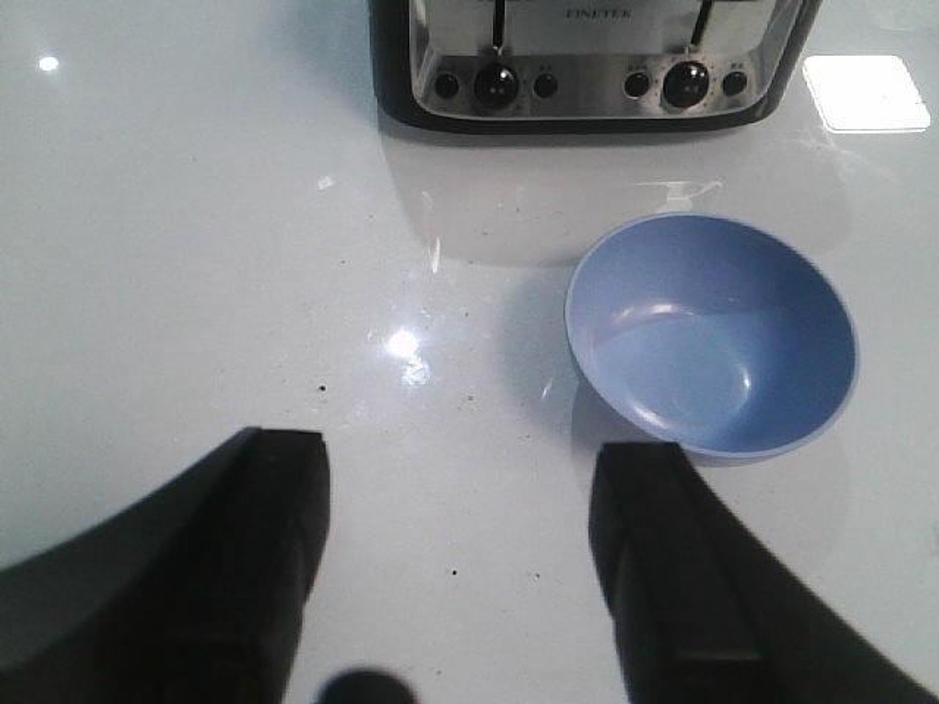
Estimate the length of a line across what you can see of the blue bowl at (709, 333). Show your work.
Real size ≈ 13.2 cm
Edge pixels: (571, 278), (850, 390)
Size in the image = √((850 − 571)² + (390 − 278)²) = 301 px
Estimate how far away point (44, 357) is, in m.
0.384
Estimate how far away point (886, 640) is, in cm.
31.3
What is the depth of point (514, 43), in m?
0.419
